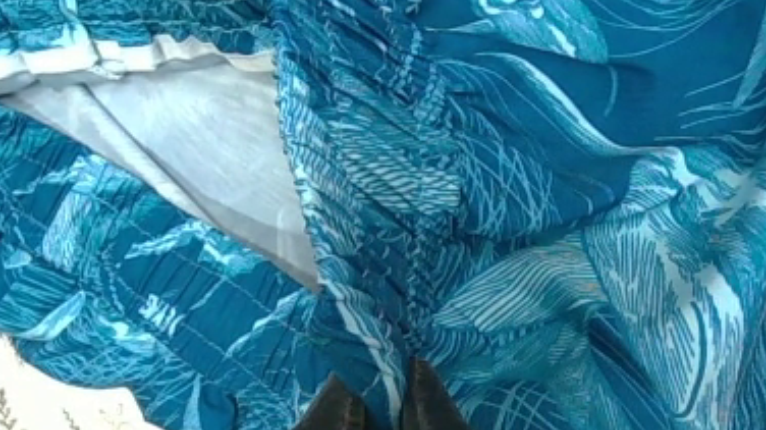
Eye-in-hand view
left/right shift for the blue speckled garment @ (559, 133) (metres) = 0.041 to the right
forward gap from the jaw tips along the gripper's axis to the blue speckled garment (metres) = 0.069
